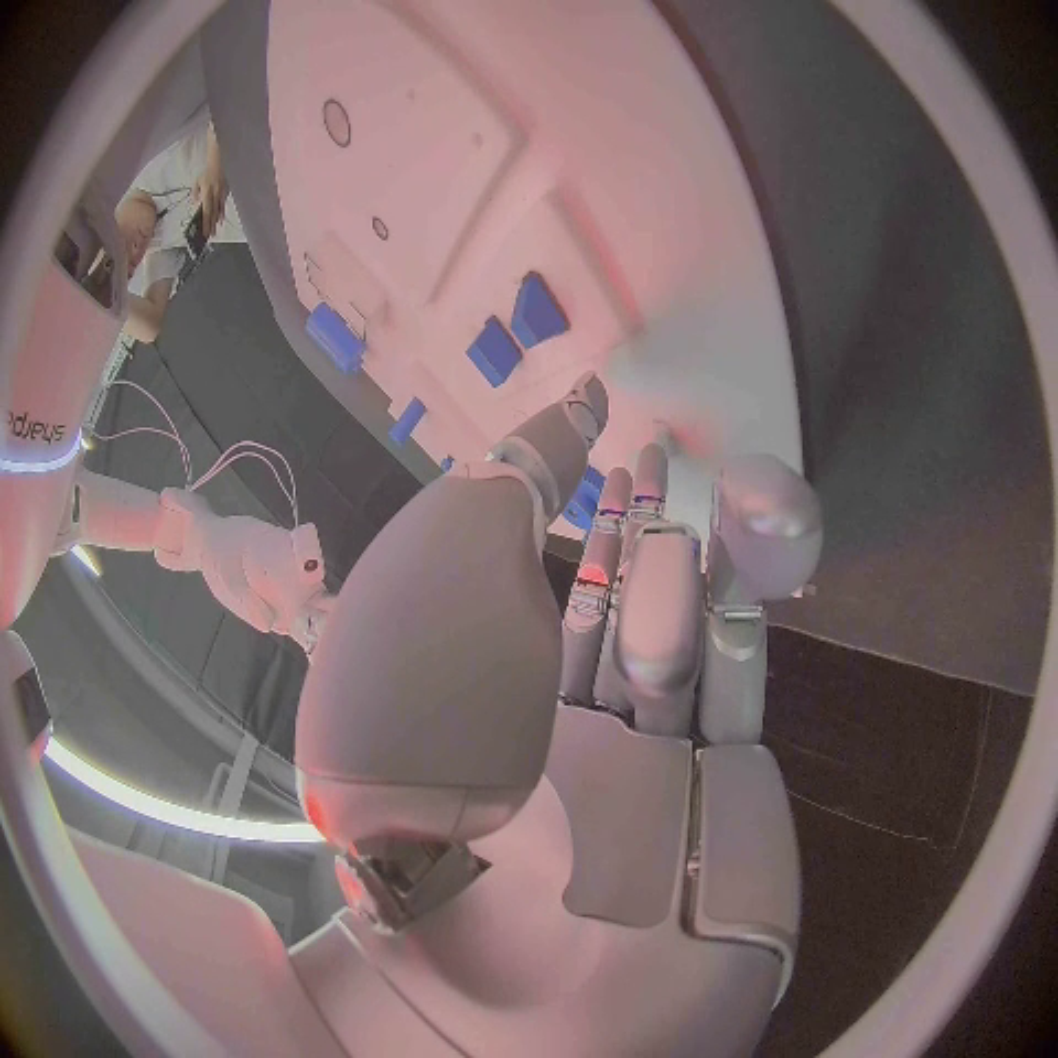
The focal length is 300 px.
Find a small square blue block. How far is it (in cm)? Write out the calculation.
Location: (494, 351)
Endpoints: (480, 335), (511, 372)
Size in the image = √((511 − 480)² + (372 − 335)²) = 48 px
Real size ≈ 2.1 cm
Distance from the camera = focal length × real size / size in the image = 300 × 2.1 / 48 = 13.1 cm
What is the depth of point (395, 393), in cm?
31.7
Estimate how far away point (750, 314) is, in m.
0.07
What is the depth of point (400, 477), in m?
1.22
